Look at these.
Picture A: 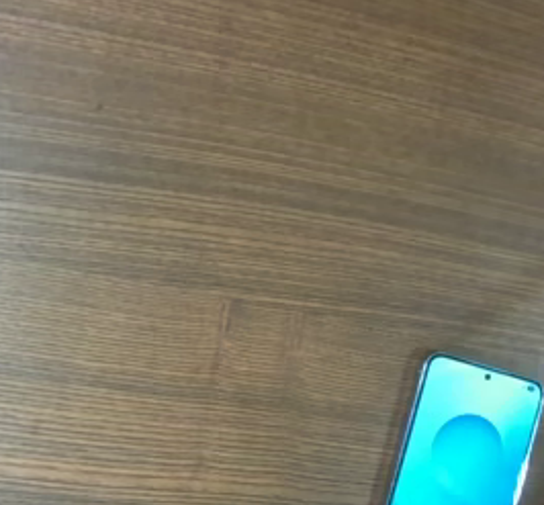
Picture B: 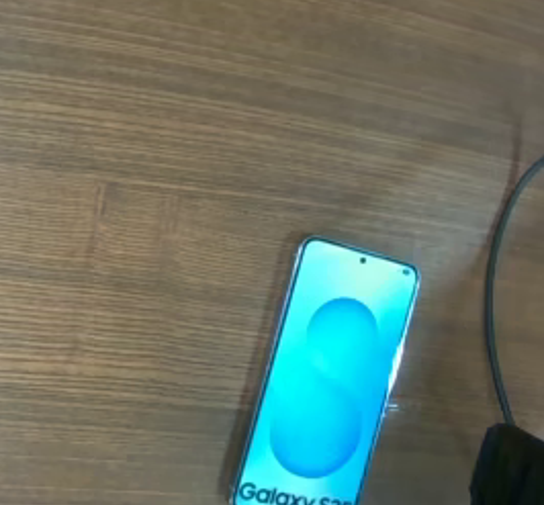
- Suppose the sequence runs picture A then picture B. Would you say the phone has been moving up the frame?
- yes
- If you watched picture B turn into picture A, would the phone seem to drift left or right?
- right
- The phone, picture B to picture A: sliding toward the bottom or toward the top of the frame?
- toward the bottom
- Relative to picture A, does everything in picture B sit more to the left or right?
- left
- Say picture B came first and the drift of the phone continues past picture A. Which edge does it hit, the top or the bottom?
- the bottom
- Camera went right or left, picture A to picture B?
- right
